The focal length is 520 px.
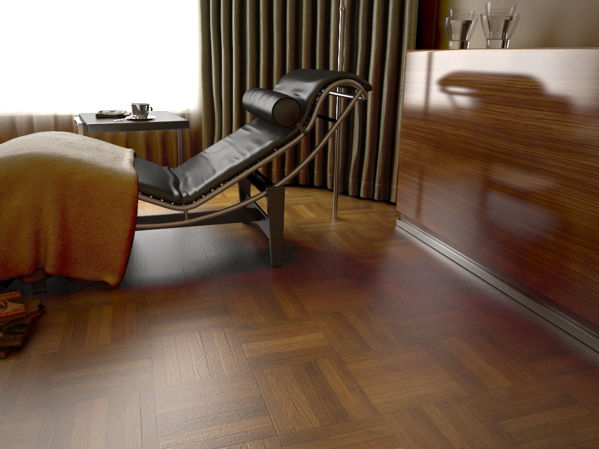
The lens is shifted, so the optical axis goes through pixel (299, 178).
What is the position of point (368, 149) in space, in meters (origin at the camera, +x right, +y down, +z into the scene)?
(0.41, -0.17, 3.11)

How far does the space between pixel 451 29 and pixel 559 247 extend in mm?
1125

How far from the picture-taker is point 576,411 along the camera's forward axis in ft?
4.24

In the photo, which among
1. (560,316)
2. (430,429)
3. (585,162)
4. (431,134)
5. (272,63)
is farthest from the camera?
(272,63)

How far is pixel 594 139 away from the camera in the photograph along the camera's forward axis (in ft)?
4.99

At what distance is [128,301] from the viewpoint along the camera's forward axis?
1821mm

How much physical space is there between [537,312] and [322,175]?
6.04 ft

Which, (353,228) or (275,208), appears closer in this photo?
(275,208)

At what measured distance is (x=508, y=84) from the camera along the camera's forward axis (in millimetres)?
1854

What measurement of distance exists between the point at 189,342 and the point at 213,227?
1098mm

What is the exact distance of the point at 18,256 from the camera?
181cm

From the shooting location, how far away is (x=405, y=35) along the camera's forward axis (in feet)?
9.53

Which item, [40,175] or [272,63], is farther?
[272,63]

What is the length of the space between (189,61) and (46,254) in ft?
6.93

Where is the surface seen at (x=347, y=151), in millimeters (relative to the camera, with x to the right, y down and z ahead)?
(305, -166, 3267)

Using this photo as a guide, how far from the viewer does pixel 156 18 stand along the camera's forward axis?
3503 millimetres

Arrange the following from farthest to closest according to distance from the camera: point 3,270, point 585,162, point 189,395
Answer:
1. point 3,270
2. point 585,162
3. point 189,395

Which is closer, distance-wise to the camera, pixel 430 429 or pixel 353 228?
pixel 430 429

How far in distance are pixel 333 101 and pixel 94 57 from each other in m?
1.64

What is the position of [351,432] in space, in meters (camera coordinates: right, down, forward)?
(0.12, 0.59, 1.21)

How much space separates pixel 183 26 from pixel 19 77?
1.11 meters

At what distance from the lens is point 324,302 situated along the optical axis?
1844mm

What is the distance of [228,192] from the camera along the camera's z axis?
130 inches
